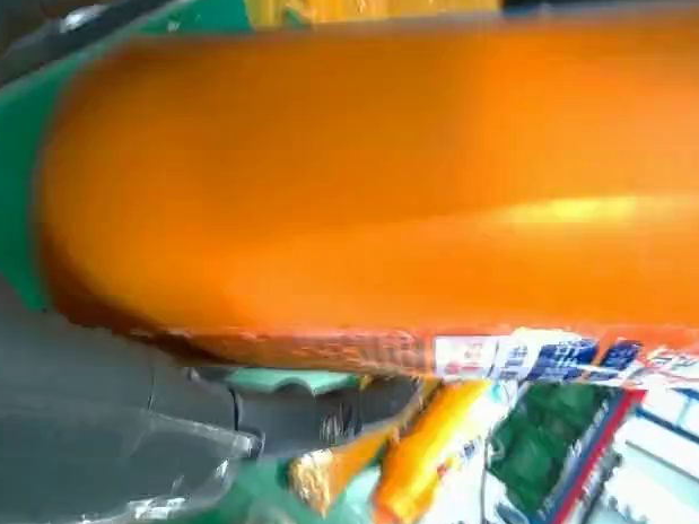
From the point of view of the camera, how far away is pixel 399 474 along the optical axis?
0.516 meters

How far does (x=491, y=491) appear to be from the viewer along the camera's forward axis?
866 millimetres

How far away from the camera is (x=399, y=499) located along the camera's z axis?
514 mm

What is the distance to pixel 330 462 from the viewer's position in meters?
0.463

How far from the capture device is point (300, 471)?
0.432 m

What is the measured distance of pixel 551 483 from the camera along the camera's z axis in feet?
9.496

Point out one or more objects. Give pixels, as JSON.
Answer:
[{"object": "bottle", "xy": [411, 180]}]
